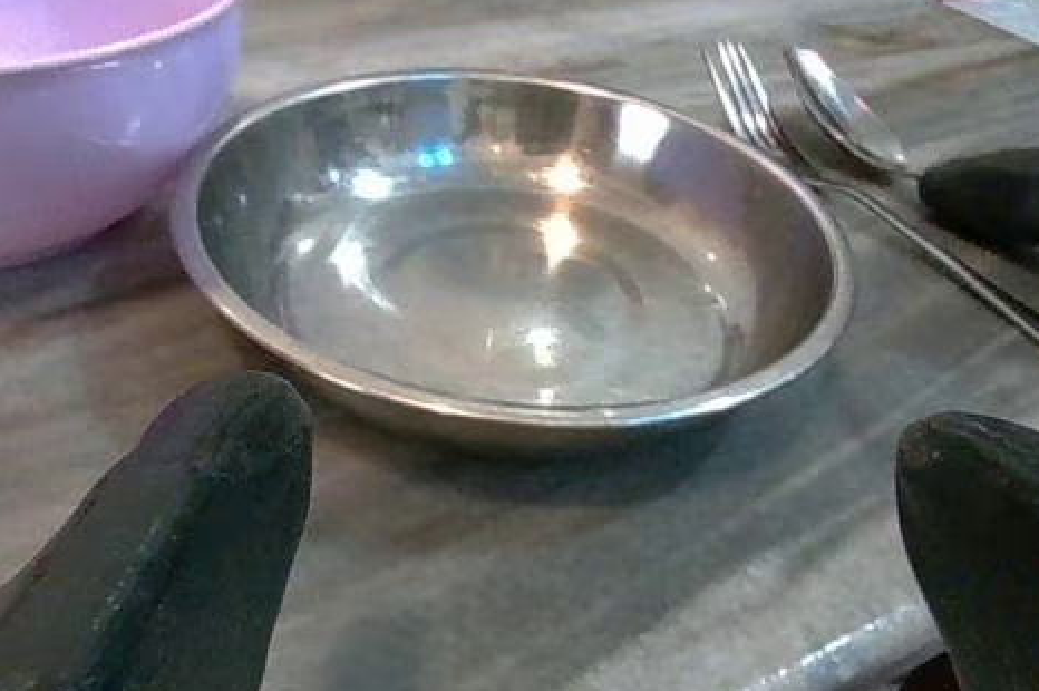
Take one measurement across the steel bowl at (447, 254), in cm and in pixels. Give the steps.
True size ≈ 15.1 cm
Edge pixels: (173, 218), (847, 307)
Size in the image = √((847 − 173)² + (307 − 218)²) = 680 px
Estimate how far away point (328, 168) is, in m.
0.24
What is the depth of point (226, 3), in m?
0.20
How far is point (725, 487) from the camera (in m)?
0.20
